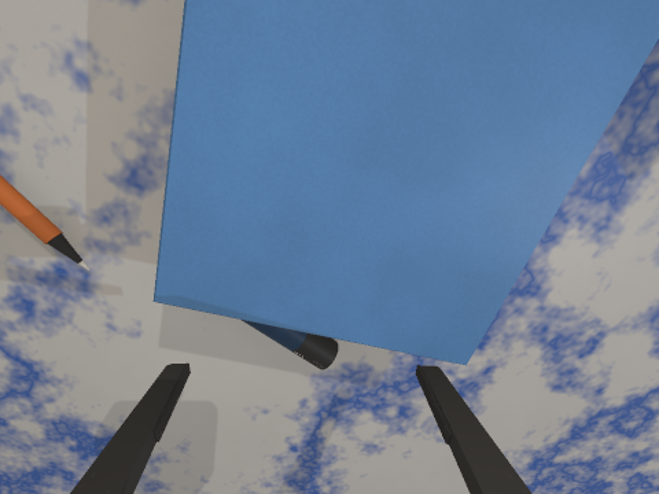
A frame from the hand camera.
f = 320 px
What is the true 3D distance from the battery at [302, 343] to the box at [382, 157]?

8.4 cm

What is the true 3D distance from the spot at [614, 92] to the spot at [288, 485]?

22.7 cm

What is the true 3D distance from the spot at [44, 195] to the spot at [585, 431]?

28.7 cm

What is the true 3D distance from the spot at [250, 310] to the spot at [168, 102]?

7.6 cm

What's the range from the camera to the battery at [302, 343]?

13.2 cm

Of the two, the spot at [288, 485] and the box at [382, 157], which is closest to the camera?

the box at [382, 157]

